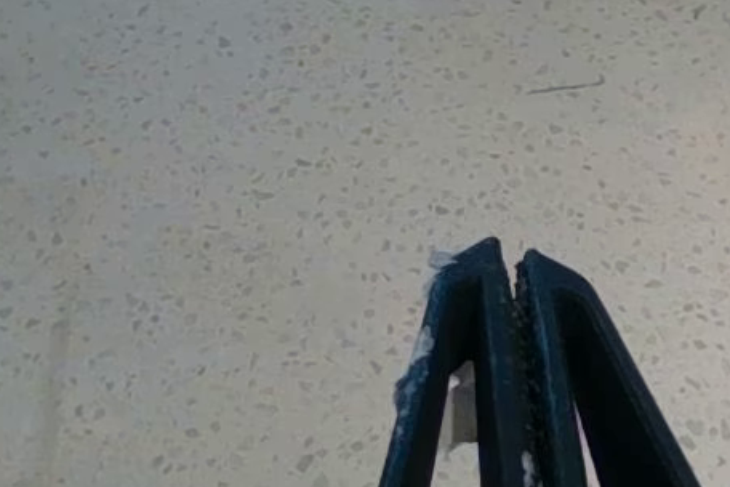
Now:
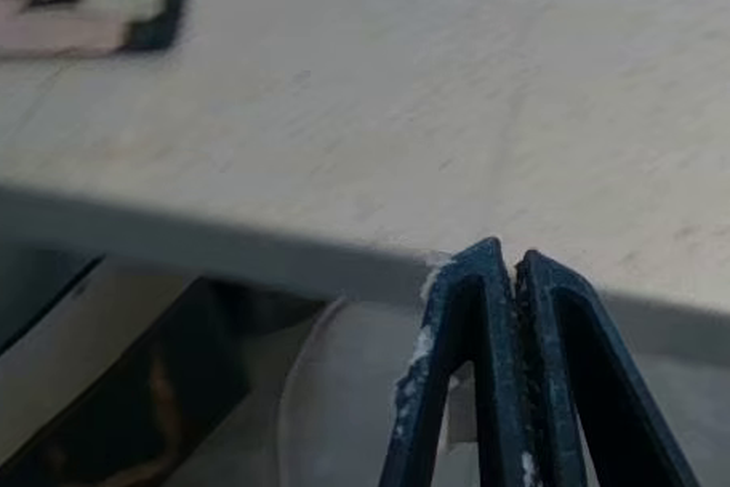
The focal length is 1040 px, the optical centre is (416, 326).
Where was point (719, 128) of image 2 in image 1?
[328, 296]
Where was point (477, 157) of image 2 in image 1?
[18, 426]
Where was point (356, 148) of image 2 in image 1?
out of view
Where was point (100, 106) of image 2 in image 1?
out of view
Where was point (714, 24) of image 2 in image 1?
[300, 151]
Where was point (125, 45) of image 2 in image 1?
out of view
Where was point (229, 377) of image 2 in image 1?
out of view
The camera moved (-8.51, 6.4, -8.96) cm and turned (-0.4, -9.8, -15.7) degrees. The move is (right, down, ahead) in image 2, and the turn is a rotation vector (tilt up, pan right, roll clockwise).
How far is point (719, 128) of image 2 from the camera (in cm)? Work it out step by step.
Match in image 1: (328, 296)
Lens distortion: small
Without the rotation = (328, 296) rotated by (0.4, 9.8, 15.7) degrees = (517, 290)
Parallax in x = 517 − 719 = -202 px
Pixels from centre = 517 − 416 = 101 px
Depth = (focal length × move right − pixels from centre × move ahead) / parallax = (1040 × (-8.51) − 101 × (-8.96)) / (-202) = (-8850.4 − (-904.96)) / (-202) = -7945.44 / (-202) = 39.3 cm
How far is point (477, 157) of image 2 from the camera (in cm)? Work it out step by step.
Match in image 1: (18, 426)
Lens distortion: small
Without the rotation = (18, 426) rotated by (0.4, 9.8, 15.7) degrees = (199, 332)
Parallax in x = 199 − 477 = -278 px
Pixels from centre = 199 − 416 = -217 px
Depth = (focal length × move right − pixels from centre × move ahead) / parallax = (1040 × (-8.51) − (-217) × (-8.96)) / (-278) = (-8850.4 − 1944.32) / (-278) = -10794.72 / (-278) = 38.8 cm
